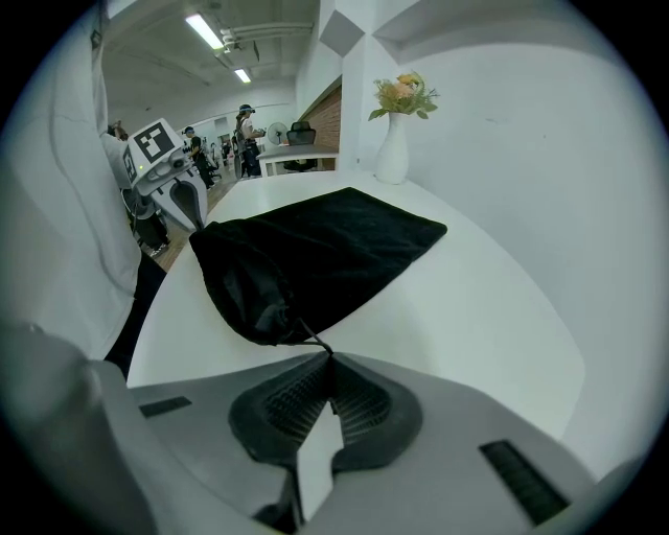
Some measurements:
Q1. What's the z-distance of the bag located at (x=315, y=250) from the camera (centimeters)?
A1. 19.2 cm from the camera.

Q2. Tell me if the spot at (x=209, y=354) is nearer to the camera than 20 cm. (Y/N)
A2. Y

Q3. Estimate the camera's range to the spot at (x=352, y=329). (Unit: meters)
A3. Approximately 0.130 m.

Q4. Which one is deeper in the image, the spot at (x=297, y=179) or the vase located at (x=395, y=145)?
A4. My answer is the spot at (x=297, y=179).

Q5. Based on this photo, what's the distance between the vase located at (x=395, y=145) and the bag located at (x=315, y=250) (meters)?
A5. I'd say 0.415 m.

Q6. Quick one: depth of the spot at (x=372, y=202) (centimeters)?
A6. Roughly 30.6 cm.

